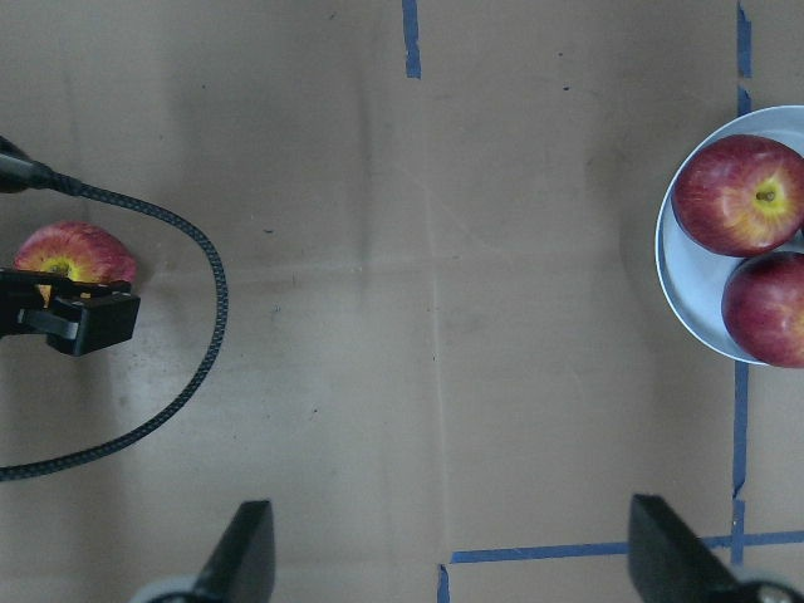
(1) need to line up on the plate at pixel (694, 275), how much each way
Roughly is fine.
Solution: Right by 20 centimeters, up by 5 centimeters
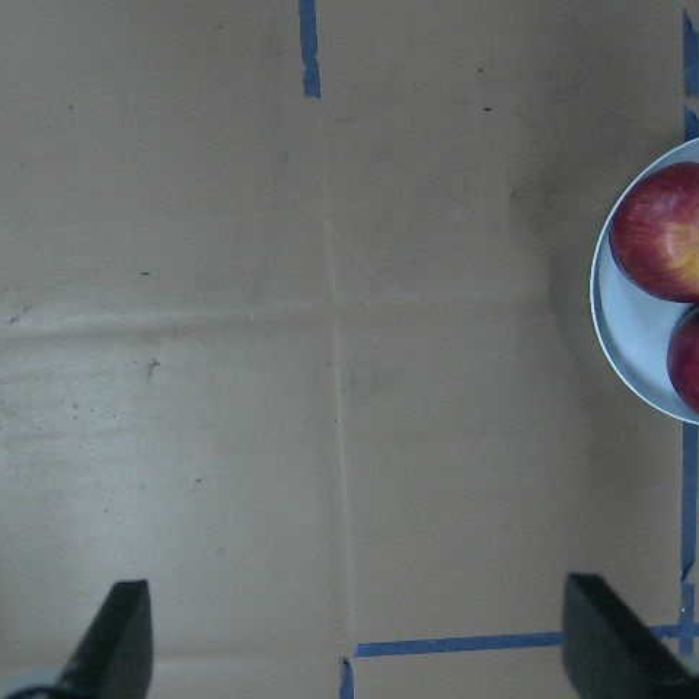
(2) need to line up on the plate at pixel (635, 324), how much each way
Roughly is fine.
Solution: Right by 20 centimeters, up by 5 centimeters
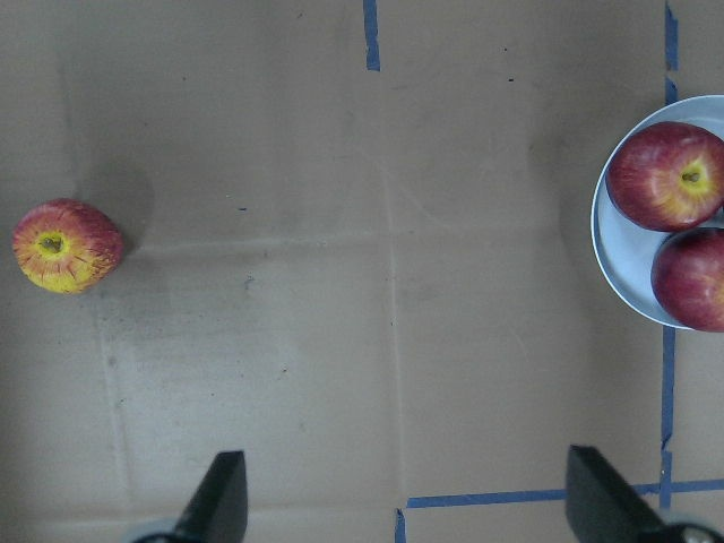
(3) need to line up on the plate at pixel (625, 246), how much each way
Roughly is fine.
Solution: Right by 20 centimeters, up by 5 centimeters
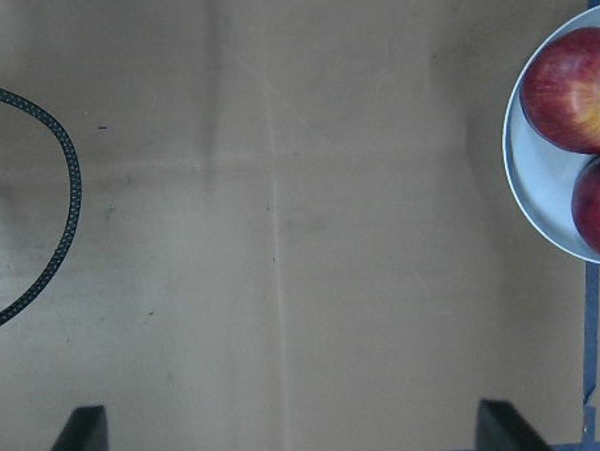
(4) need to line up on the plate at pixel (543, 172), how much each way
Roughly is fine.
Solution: Right by 20 centimeters, up by 5 centimeters
